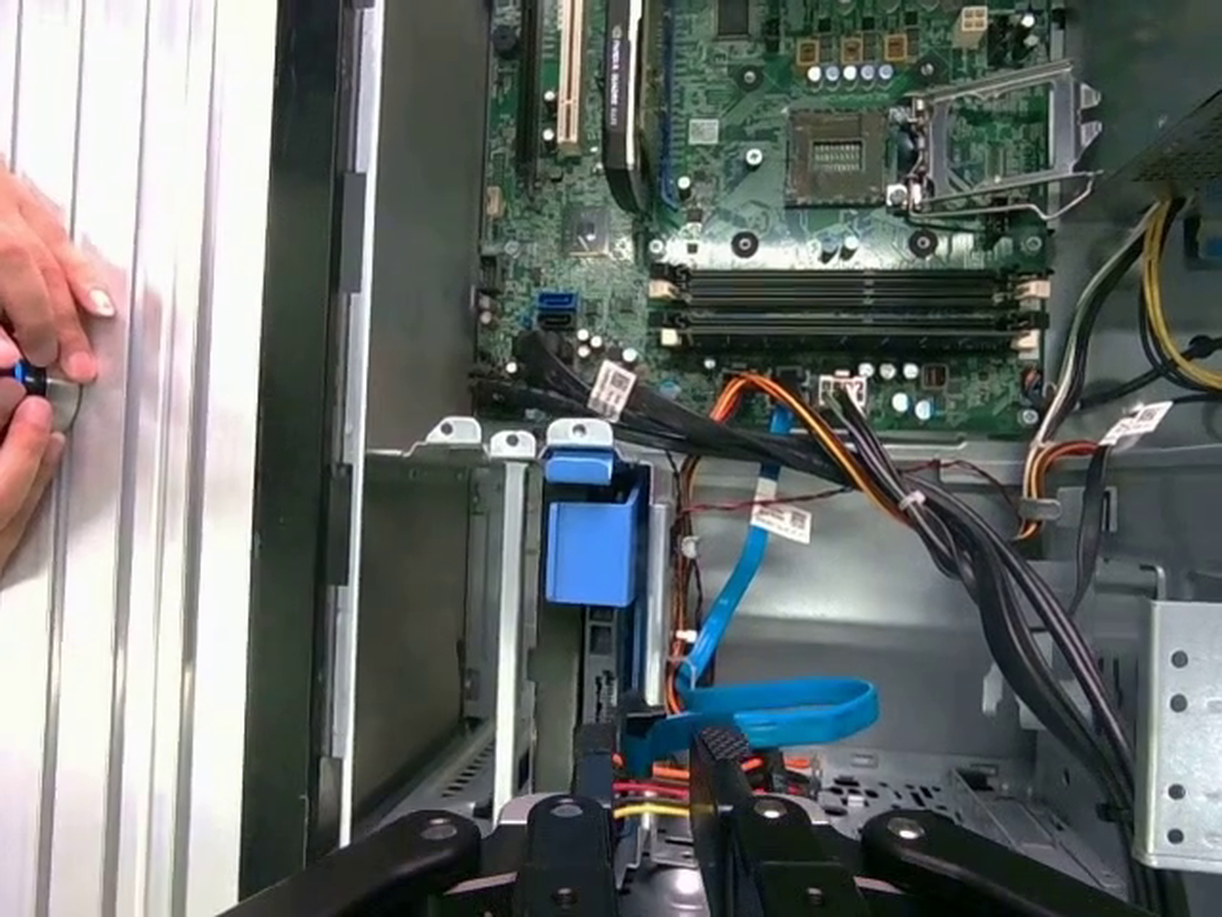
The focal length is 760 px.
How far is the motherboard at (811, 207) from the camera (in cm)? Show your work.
True size ≈ 24.6 cm
Edge pixels: (485, 190), (1051, 220)
Size in pixels = √((1051 − 485)² + (220 − 190)²) = 567 px
Depth = focal length × true size / size in pixels = 760 × 24.6 / 567 = 33.0 cm
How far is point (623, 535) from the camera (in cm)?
19.7
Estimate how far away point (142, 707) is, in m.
0.395
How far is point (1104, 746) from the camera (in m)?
0.206
